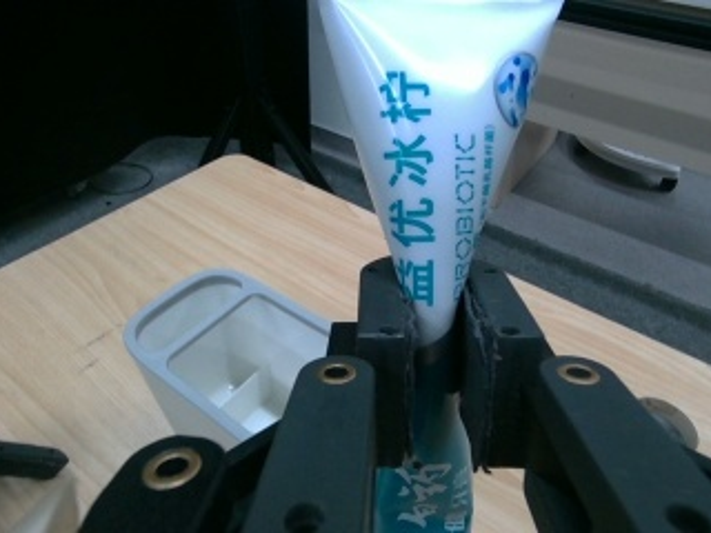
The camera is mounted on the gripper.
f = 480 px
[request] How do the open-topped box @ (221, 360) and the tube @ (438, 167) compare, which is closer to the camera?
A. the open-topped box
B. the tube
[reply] B
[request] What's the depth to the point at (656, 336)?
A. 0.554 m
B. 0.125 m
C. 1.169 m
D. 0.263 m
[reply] C
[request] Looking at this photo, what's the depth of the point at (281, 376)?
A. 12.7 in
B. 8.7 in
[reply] A
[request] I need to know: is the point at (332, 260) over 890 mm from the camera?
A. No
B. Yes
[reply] A
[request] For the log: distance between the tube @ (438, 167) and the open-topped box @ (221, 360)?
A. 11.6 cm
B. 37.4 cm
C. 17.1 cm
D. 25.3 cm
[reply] D
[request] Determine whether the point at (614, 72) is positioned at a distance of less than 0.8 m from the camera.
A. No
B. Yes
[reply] A
